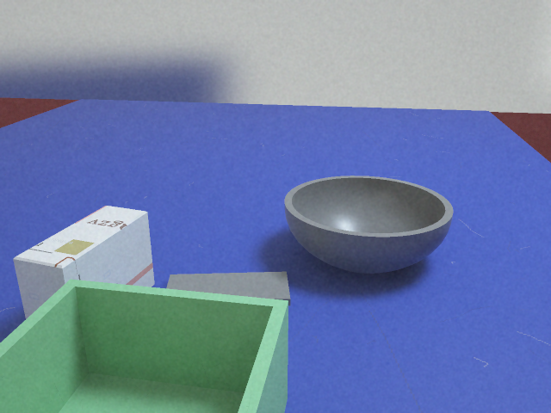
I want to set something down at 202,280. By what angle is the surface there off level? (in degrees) 0
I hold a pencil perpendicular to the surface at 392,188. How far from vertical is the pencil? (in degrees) 85
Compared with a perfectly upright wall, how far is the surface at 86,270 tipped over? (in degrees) 0
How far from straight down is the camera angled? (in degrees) 68
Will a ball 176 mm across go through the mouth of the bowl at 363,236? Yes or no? no
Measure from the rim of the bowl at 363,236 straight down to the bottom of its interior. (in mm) 31
